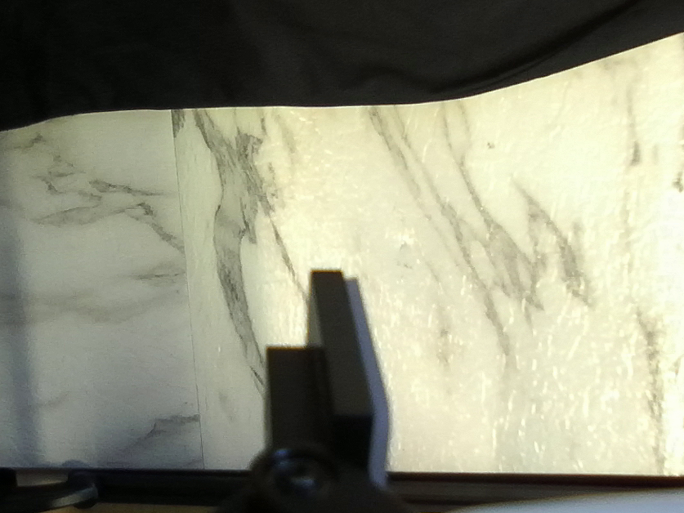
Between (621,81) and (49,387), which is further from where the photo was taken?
(49,387)

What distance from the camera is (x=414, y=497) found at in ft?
1.89

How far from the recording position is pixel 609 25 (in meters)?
0.53

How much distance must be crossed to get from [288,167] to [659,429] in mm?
280

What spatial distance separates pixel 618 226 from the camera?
0.55m

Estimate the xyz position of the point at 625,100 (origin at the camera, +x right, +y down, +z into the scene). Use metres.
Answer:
(0.161, -0.089, 0.538)

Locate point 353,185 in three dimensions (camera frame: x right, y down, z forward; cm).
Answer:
(0.6, -4.4, 56.2)

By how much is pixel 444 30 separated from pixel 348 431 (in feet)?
1.52

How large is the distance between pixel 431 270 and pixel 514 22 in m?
0.15

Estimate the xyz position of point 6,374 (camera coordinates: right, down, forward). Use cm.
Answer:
(-24.0, 8.4, 60.8)

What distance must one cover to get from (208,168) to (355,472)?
483mm

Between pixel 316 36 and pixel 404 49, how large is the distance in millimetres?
53

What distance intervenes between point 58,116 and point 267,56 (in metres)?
0.15

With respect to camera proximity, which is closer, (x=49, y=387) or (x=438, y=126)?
(x=438, y=126)

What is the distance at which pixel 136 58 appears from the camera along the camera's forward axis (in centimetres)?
56.2

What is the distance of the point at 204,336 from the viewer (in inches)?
23.13

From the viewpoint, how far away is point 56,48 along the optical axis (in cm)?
56.7

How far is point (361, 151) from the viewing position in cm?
55.9

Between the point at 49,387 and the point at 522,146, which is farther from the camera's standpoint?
the point at 49,387

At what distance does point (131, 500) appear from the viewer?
59.9 cm

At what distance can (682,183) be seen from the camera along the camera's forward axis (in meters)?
0.54
